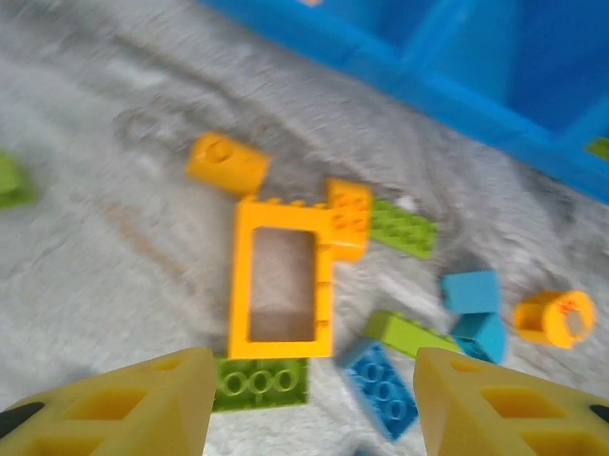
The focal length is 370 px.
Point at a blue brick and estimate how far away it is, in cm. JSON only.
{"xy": [382, 391], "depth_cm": 26.1}
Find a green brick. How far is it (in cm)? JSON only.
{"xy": [250, 384], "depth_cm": 22.8}
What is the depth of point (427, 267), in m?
0.312
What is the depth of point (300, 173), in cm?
28.5
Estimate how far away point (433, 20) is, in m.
0.241
